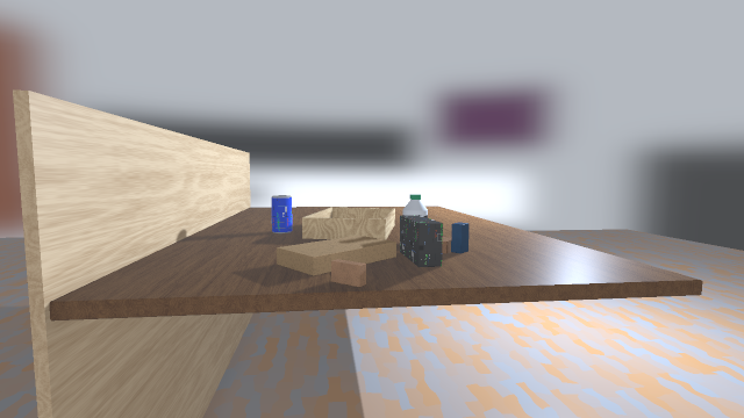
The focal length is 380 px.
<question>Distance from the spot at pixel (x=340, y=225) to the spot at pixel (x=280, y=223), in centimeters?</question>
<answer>22.5 centimetres</answer>
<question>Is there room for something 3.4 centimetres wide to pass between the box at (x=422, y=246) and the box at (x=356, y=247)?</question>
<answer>nope</answer>
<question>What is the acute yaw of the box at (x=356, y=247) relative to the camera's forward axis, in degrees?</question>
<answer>45°</answer>
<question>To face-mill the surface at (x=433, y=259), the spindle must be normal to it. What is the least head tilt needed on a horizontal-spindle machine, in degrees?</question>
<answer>0°</answer>
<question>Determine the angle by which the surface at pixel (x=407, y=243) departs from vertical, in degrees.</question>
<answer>0°</answer>
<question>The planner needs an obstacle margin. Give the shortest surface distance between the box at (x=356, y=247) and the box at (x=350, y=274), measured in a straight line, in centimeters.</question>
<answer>5.1 centimetres</answer>
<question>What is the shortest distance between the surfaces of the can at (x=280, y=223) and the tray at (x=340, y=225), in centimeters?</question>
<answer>7.1 centimetres</answer>
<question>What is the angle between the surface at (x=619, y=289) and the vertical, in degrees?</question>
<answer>2°</answer>
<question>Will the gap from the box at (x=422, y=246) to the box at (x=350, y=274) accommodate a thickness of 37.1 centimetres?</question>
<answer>nope</answer>
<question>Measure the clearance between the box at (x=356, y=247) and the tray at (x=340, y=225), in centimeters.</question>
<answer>13.5 centimetres</answer>
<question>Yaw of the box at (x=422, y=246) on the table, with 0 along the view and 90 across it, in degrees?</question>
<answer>10°</answer>
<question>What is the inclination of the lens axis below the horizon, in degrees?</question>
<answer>5°</answer>
